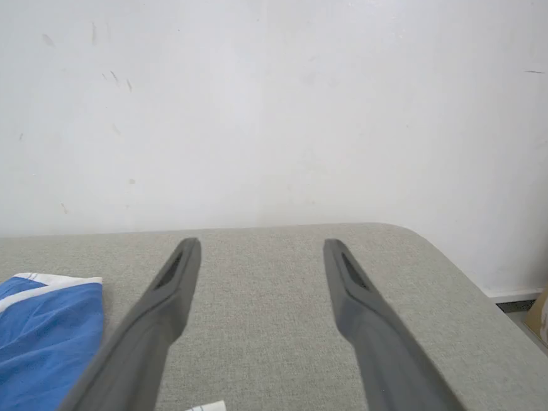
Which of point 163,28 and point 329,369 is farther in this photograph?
point 163,28

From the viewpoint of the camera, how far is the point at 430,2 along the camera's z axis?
0.489 m

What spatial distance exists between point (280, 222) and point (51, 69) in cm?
43.7

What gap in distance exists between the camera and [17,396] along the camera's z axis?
20.6 cm

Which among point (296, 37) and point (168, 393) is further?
point (296, 37)

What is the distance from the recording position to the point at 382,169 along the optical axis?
23.21 inches

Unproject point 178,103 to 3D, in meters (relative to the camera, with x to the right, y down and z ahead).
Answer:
(-0.149, -0.159, 0.497)

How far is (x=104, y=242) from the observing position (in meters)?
0.430

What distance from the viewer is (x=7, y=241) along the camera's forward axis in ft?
1.369

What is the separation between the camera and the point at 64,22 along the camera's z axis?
0.435 metres

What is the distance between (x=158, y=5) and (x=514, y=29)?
0.555 metres

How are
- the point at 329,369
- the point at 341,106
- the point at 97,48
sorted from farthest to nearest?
the point at 341,106 → the point at 97,48 → the point at 329,369

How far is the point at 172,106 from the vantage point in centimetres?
49.8

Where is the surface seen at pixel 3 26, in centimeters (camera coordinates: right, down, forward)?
(-37.4, -24.8, 42.6)

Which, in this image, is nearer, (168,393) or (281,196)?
(168,393)

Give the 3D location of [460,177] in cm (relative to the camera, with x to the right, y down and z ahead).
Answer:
(36.5, -5.5, 61.9)

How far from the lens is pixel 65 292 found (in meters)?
0.305

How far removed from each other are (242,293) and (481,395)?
233 mm

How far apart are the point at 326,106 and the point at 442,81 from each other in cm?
20.1

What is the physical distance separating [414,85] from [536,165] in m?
0.329

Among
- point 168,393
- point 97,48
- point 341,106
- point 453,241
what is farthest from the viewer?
point 453,241

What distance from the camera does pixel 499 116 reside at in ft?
1.899

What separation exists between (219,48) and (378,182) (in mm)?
358
